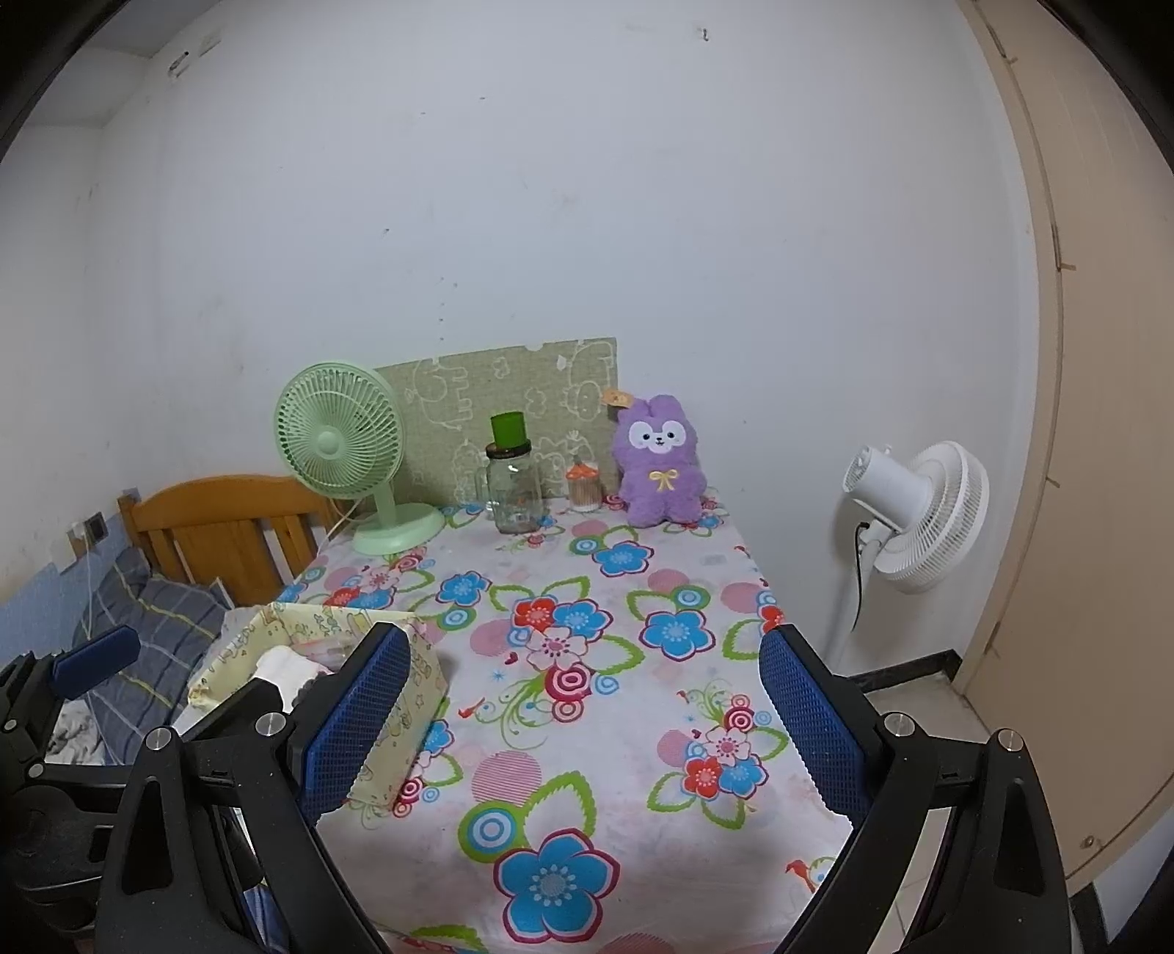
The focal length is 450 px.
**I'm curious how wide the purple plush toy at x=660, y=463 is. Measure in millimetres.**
about 129 millimetres

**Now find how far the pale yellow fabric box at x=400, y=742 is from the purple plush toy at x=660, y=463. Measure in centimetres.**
about 53.2 centimetres

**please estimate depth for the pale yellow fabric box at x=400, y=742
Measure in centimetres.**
about 30.7 centimetres

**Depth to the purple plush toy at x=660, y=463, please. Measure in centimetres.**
about 69.0 centimetres

